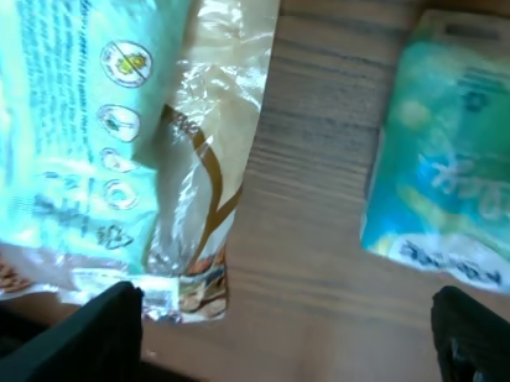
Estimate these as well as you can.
Query: Which side edge of the image, left or right, would the teal wipes pack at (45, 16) reach if pushed sideways along the longest route out?
Result: right
Query: If the gripper visits the teal wipes pack and then comes home, is the homeward part of the trip rightward as seen from the wrist camera?
Result: yes
